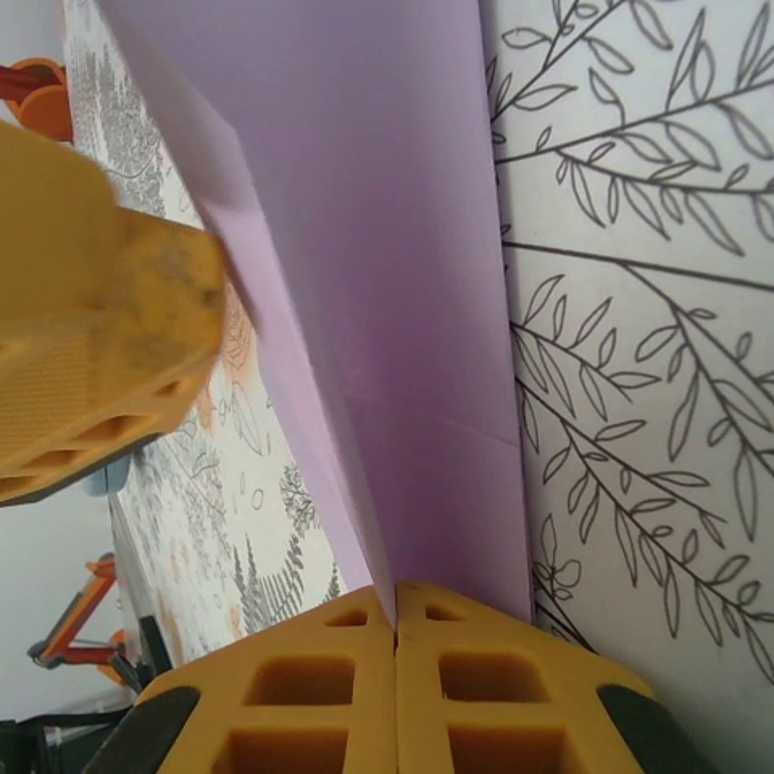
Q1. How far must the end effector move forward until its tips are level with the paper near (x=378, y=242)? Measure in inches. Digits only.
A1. 0.5

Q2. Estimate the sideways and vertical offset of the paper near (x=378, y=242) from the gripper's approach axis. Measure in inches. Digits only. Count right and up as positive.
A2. [-0.1, 2.1]

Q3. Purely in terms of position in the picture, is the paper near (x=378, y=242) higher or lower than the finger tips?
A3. higher

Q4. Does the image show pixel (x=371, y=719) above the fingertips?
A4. no

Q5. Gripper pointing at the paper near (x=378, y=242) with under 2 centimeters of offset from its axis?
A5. no

